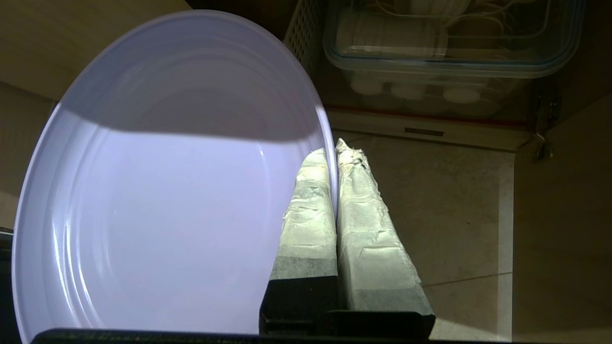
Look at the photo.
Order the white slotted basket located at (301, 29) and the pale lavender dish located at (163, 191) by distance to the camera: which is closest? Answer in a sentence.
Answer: Of the white slotted basket located at (301, 29) and the pale lavender dish located at (163, 191), the camera is closer to the pale lavender dish.
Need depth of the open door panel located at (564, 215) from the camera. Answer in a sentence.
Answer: From where the picture was taken, the open door panel located at (564, 215) is about 14.7 inches away.
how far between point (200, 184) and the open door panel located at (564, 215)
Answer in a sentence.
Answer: In the real scene, point (200, 184) and the open door panel located at (564, 215) are separated by 17.0 inches, point to point.
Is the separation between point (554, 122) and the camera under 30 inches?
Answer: yes
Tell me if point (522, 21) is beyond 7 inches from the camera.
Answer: yes
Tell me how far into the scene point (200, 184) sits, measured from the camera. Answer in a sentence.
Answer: The camera sees point (200, 184) at a depth of 6.9 inches.
